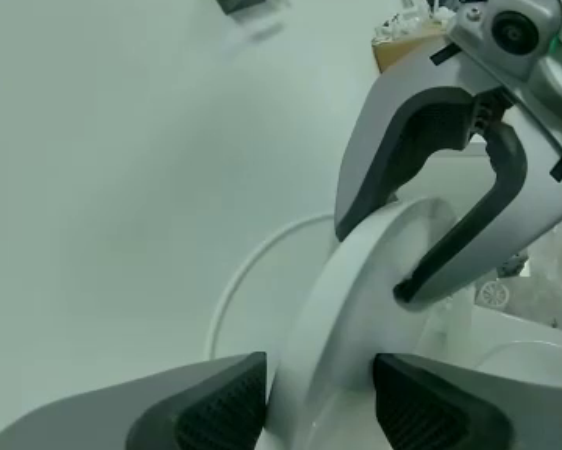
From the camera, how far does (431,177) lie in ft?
2.334

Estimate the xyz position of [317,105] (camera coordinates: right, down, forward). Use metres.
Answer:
(0.102, -0.365, 0.672)

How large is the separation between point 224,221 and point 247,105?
254 millimetres

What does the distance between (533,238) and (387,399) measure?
0.301 feet

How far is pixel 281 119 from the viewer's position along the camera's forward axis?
56.8 cm

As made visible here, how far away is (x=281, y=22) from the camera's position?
21.20 inches

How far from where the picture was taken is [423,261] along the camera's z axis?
0.095 metres

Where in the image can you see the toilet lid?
(337, 310)

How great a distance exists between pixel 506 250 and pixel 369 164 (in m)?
0.076

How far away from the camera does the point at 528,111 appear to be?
0.059 metres

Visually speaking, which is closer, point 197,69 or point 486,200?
point 486,200

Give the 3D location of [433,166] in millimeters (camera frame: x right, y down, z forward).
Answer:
(495, -203, 667)

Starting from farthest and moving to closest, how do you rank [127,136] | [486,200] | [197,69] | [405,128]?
[197,69] → [127,136] → [405,128] → [486,200]

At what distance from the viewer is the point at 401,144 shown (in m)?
0.110

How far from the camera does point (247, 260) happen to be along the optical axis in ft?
1.662

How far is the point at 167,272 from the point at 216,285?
100mm

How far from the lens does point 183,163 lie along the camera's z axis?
1.319 ft

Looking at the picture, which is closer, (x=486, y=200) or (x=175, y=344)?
(x=486, y=200)
